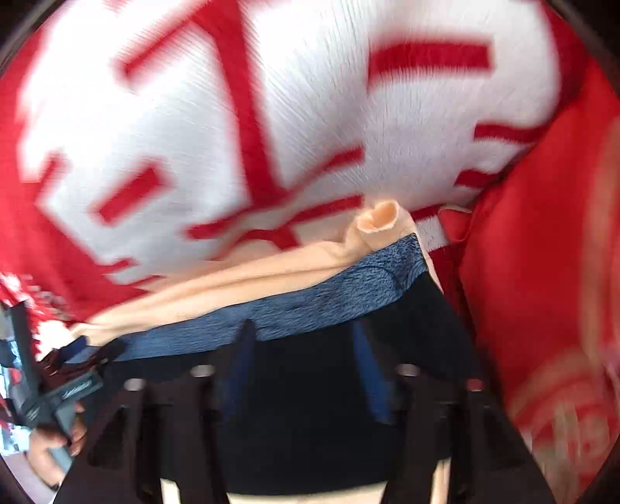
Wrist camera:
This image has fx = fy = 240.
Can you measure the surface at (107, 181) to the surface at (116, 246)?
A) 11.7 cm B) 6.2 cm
B) 6.2 cm
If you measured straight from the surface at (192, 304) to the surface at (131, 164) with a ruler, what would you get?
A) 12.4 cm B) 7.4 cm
A) 12.4 cm
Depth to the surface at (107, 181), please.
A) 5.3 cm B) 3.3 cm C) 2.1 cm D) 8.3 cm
D) 8.3 cm
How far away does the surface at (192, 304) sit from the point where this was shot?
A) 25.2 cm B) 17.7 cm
B) 17.7 cm
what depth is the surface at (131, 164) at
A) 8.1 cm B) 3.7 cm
A) 8.1 cm
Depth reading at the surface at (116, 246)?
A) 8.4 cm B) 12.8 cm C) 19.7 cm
B) 12.8 cm
